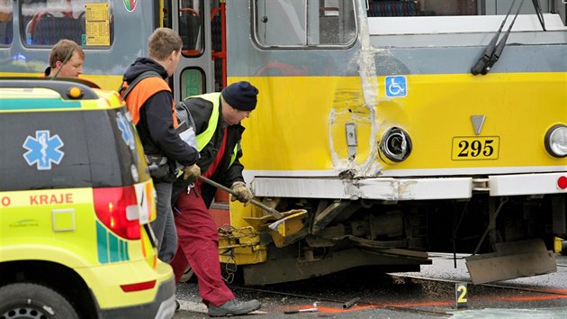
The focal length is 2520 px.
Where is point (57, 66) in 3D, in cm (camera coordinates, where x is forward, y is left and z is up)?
(1806, 162, 67)

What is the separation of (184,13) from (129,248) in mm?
8201

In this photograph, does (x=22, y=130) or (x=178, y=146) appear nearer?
(x=22, y=130)

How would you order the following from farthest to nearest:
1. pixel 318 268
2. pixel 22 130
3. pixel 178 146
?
pixel 318 268 → pixel 178 146 → pixel 22 130

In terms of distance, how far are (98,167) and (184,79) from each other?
8.48 m

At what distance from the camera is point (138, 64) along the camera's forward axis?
16750 mm

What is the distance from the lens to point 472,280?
63.1 ft

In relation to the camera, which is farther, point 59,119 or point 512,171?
point 512,171

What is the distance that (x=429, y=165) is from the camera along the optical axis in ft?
60.0

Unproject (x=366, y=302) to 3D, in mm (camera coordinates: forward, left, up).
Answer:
(19344, -639, -1095)

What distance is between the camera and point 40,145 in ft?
41.8

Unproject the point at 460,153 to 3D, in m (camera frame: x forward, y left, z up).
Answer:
(18.36, -1.29, 0.04)

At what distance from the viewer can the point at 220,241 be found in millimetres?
19578

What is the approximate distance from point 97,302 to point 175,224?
427cm

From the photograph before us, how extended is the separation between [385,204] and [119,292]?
6112mm

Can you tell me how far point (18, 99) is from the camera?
508 inches

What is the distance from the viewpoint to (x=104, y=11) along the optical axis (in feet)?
67.9

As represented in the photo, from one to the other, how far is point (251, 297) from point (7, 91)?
23.4ft

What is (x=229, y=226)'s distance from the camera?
777 inches

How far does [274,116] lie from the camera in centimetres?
1878

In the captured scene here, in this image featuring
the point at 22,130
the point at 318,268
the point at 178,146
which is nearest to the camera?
the point at 22,130

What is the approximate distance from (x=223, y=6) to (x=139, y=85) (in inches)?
153

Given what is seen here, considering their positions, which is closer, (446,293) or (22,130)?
(22,130)
